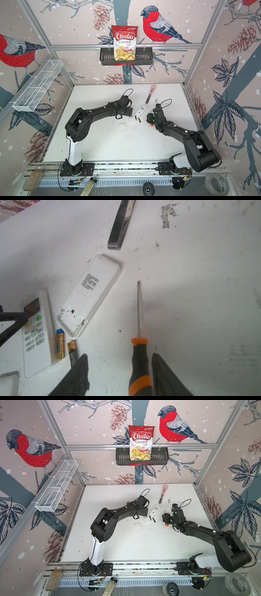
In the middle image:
Question: how far is it the pink-handled metal scraper at 122,225 to the small white square cover at 5,385
Measure in cm. Round it.
Answer: 31 centimetres

Question: Say the depth of the small white square cover at 5,385. Measure in cm. Round it.
Answer: 16 centimetres

Question: Does the spot at pixel 223,298 appear closer to the camera than the pink-handled metal scraper at 122,225 in this picture? True or false?
Answer: true

Question: The spot at pixel 34,311 and the spot at pixel 223,298: distance (cm)? Round it.
Answer: 28 centimetres

Question: Is the spot at pixel 163,250 more in the foreground than the spot at pixel 235,337? True or false?
Answer: false

